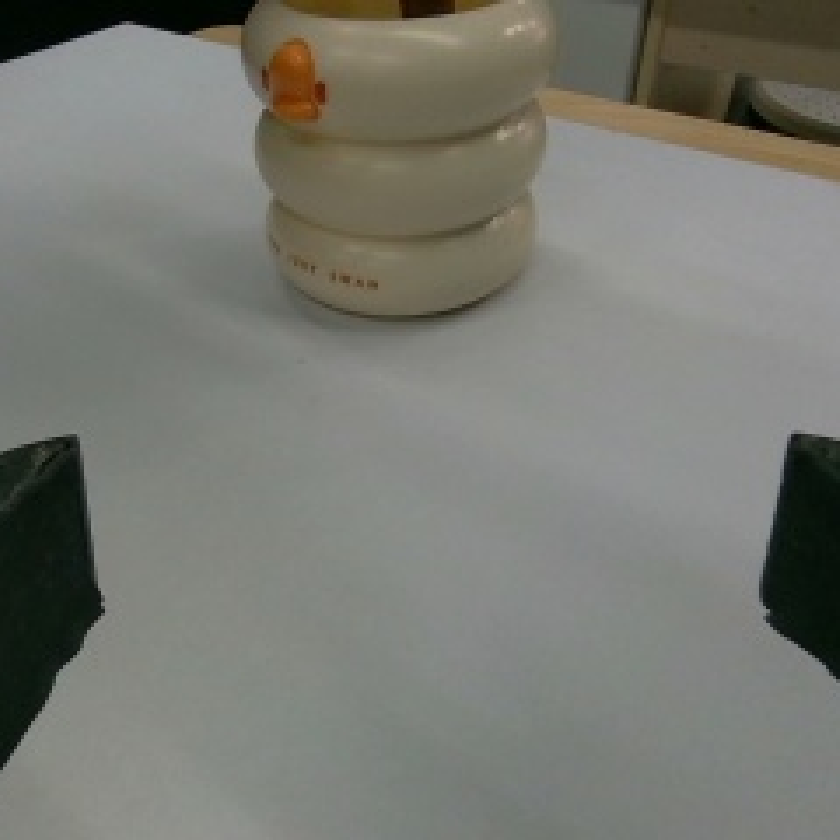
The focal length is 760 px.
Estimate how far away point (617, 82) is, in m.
1.382
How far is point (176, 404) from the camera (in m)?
0.248
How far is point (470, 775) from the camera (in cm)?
15.6
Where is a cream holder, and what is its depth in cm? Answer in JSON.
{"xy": [404, 120], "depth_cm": 22.6}
